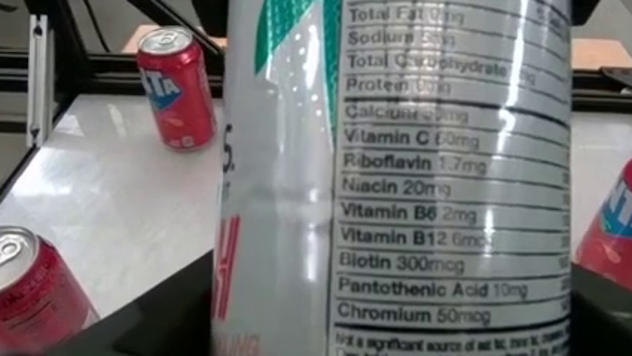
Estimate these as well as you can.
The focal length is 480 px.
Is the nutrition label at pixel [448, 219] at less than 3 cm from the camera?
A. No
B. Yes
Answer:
A.
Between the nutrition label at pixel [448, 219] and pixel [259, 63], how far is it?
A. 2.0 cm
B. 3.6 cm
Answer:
B.
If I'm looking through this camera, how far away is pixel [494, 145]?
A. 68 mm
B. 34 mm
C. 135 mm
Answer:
A.
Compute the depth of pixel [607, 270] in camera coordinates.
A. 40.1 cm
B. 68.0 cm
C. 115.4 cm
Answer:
A.
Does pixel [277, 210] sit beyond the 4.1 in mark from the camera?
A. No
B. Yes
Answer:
A.
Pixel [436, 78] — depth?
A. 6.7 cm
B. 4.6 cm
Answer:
A.
